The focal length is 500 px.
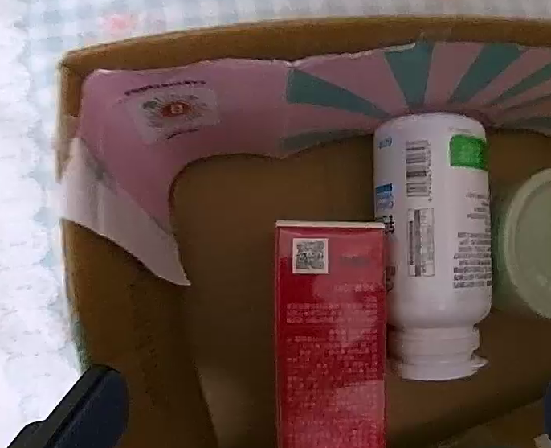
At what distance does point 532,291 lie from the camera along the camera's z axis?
177 mm

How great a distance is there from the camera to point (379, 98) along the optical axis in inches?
6.42

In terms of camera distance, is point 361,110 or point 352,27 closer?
point 352,27

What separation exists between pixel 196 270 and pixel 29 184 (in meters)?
0.090

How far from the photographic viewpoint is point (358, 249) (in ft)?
0.569

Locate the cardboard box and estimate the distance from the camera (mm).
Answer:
[144,375], 146 mm

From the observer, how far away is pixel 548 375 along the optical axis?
0.213 metres

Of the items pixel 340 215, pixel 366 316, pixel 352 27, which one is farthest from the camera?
pixel 340 215

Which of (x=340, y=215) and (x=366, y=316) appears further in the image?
(x=340, y=215)

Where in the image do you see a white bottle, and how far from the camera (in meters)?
(435, 236), 0.170 meters

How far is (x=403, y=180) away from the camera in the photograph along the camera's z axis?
0.177 m

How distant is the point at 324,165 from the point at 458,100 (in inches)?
2.60

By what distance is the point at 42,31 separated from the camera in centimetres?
21.8

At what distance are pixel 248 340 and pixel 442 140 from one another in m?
0.113

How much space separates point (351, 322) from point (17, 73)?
7.73 inches

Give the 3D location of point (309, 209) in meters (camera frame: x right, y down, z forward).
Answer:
(0.015, -0.006, 0.212)

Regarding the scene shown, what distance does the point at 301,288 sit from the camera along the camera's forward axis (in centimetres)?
17.2

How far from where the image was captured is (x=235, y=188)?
21.1 cm

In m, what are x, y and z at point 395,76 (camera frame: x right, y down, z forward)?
(0.037, -0.047, 0.147)

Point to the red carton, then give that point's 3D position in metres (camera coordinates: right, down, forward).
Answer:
(332, 358), at (0.020, 0.048, 0.170)
